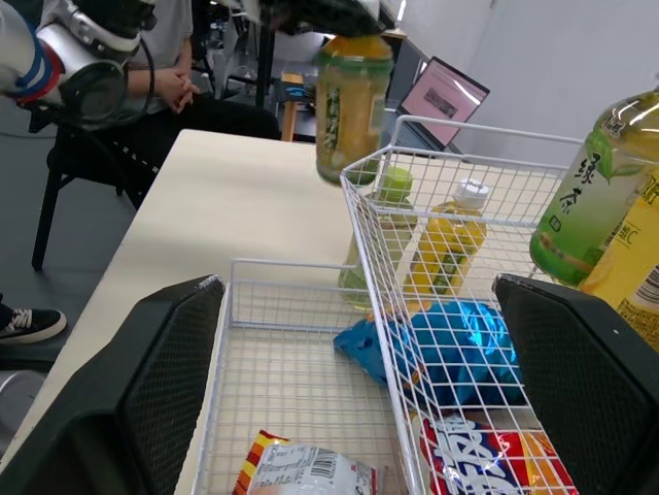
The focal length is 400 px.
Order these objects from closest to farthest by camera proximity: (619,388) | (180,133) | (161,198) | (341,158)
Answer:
(619,388)
(341,158)
(161,198)
(180,133)

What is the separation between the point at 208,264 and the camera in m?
0.446

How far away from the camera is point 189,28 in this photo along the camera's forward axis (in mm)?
1080

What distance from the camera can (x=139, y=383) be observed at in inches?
2.31

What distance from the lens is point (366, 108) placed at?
312 mm

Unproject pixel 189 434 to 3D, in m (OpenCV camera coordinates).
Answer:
(-0.028, 0.036, 0.078)

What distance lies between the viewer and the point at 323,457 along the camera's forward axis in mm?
259

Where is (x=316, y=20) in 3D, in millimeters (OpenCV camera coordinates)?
(-12, -173, 304)

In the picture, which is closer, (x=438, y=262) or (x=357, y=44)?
(x=357, y=44)

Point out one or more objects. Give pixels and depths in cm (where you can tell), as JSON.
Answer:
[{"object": "pale table", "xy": [232, 197]}, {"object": "laptop", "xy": [443, 100], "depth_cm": 126.3}, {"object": "person", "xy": [177, 61], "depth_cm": 110.7}]

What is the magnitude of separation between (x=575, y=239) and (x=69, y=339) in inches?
15.75

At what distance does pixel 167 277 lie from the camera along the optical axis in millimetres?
420

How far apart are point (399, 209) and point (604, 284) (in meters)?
0.154

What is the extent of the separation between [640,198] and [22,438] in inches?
15.95

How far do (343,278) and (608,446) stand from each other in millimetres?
353

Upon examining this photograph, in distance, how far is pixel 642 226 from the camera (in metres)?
0.201

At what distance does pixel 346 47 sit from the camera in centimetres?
29.4

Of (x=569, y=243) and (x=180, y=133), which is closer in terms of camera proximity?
(x=569, y=243)
